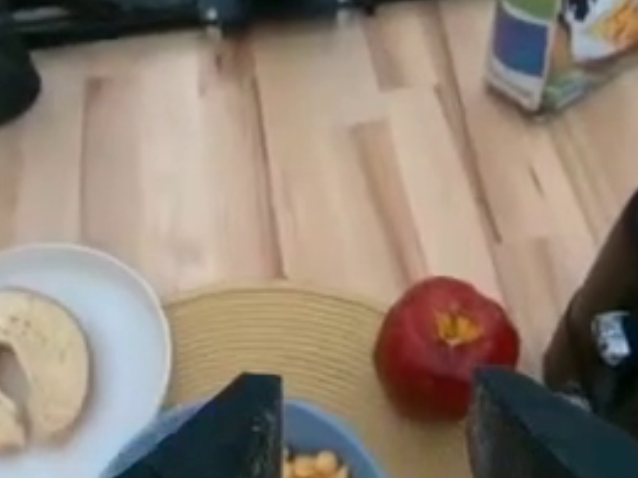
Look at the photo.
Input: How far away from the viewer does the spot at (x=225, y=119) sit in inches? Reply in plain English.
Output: Depth: 24.1 in.
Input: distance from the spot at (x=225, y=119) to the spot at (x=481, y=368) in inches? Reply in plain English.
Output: approx 20.6 in
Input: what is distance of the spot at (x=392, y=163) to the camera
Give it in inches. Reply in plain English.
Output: Somewhere near 22.9 in.
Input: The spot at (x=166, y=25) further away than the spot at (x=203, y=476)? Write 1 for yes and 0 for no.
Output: 1
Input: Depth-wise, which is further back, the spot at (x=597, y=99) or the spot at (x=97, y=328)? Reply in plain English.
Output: Looks like the spot at (x=597, y=99).
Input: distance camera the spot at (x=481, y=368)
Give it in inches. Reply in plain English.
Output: Around 4.3 in.
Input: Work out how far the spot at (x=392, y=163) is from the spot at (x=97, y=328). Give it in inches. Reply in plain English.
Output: roughly 9.4 in
